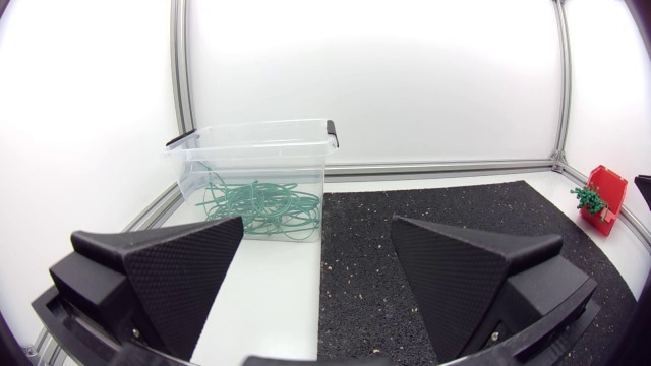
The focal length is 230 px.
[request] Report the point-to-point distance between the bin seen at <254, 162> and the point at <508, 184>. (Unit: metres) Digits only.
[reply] 0.638
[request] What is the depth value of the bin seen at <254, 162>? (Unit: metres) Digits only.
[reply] 0.307
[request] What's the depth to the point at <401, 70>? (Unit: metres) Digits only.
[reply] 0.528
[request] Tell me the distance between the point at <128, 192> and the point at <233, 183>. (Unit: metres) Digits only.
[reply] 0.264
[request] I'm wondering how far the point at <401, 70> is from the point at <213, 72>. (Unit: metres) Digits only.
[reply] 0.496
